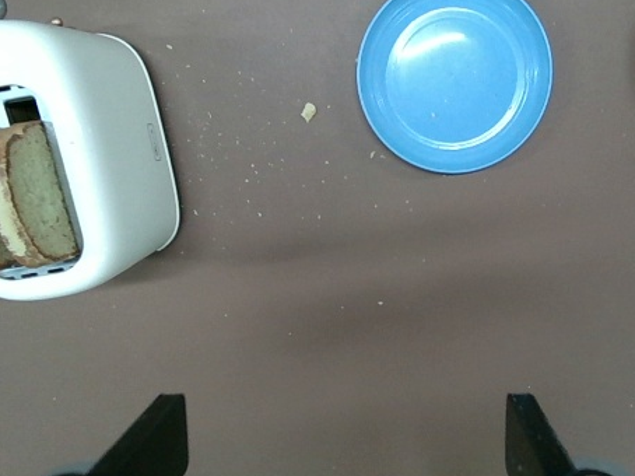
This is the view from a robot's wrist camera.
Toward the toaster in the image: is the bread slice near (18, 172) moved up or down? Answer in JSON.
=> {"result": "up"}
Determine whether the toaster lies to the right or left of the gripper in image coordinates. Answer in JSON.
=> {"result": "left"}
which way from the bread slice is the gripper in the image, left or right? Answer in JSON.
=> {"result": "right"}
